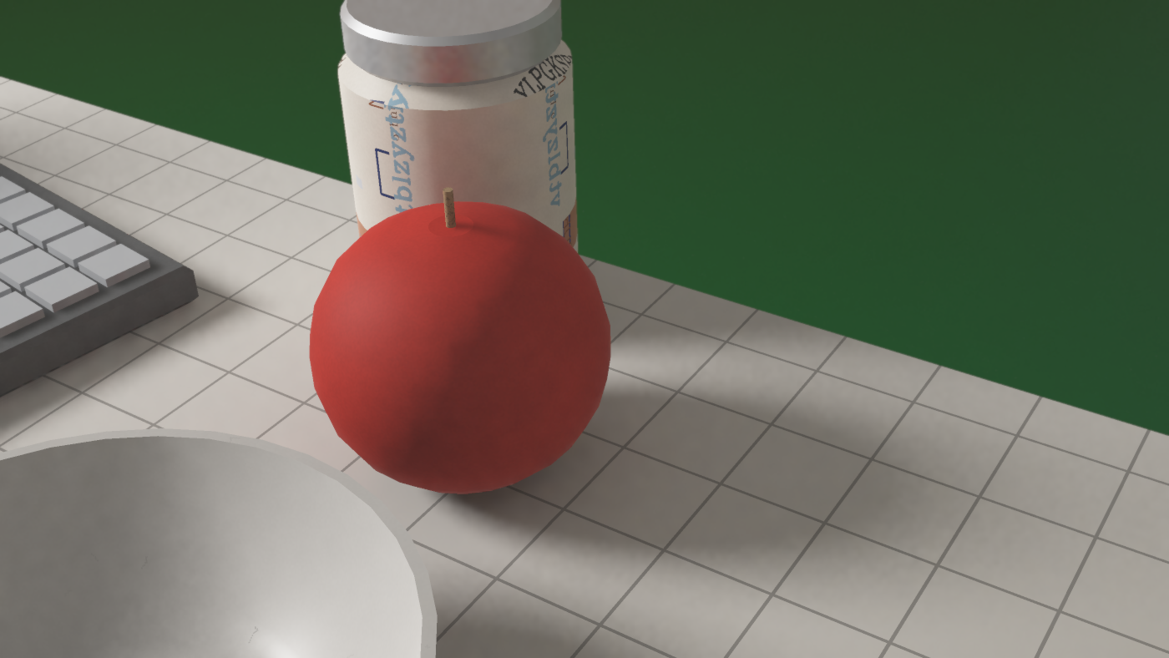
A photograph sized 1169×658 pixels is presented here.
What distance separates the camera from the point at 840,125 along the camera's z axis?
8.925 ft

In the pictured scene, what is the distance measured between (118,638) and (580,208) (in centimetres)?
216.0

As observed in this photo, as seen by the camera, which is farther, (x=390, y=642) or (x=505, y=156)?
(x=505, y=156)

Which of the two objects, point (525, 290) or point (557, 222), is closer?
point (525, 290)

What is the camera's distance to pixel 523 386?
34.0cm

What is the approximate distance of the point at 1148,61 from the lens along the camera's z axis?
2.941m

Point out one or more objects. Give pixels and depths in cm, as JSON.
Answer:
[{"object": "jar", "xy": [459, 107], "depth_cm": 39.6}]

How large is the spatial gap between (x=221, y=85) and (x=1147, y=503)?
2793 millimetres

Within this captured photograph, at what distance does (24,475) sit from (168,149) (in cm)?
25.4

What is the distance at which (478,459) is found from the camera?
0.347 metres

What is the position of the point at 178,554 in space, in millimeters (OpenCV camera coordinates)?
(-97, 54, 336)

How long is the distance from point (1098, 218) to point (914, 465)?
2171 millimetres

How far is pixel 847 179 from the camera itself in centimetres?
253.6

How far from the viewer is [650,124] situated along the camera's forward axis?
274.7 centimetres

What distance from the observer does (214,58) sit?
3.073 m

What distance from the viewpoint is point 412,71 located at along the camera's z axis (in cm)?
39.3

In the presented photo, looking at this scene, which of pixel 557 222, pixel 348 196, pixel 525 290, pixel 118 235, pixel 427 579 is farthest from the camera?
pixel 348 196

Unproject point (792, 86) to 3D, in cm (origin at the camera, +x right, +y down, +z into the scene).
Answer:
(42.7, -49.8, 287.9)
